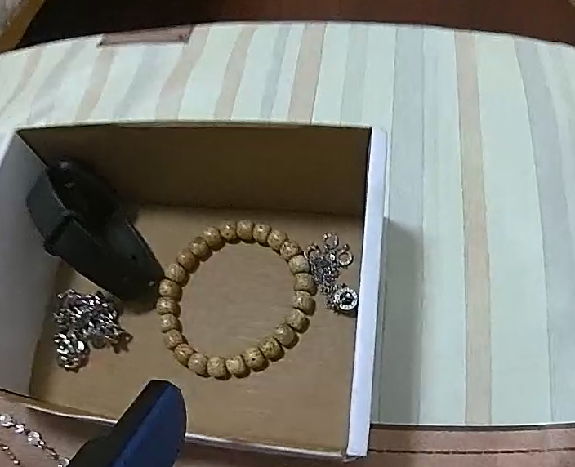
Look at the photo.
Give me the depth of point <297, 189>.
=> The camera is 22.9cm from point <297, 189>.
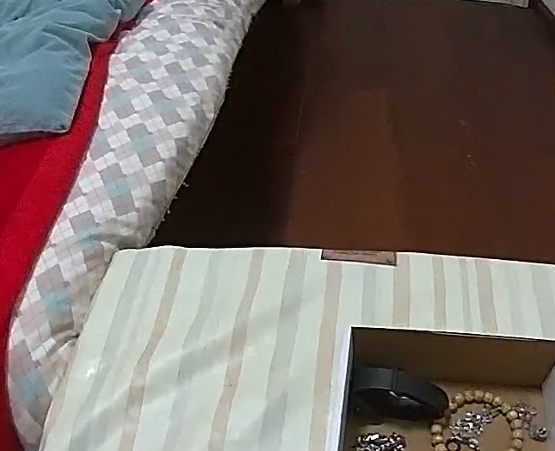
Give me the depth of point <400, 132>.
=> The camera is 140.9cm from point <400, 132>.
